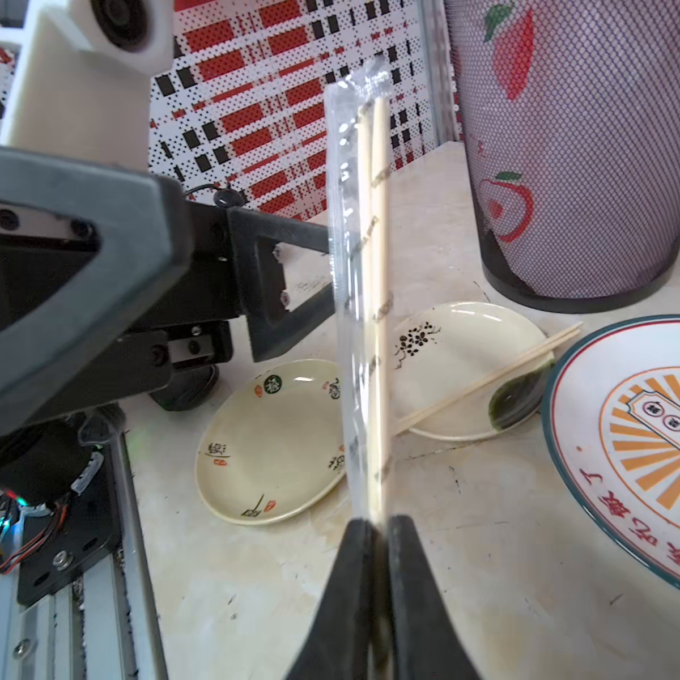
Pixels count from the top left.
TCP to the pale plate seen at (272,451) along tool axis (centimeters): 18.8
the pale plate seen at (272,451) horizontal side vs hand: left
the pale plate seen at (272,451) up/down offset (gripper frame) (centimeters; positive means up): -14.3
